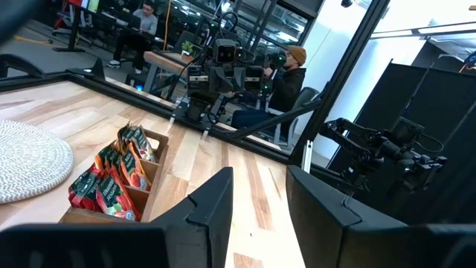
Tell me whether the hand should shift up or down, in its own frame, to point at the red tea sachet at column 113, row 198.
Down.
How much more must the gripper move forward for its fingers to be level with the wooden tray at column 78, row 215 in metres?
0.083 meters.
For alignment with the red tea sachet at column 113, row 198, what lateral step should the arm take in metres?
Left: 0.147 meters.
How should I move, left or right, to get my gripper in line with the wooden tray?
Left.
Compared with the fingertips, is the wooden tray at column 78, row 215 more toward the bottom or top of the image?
Bottom.
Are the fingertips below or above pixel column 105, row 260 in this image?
Above.
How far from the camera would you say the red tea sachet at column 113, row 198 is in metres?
0.260 meters.
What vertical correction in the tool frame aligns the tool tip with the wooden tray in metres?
Down: 0.087 meters.
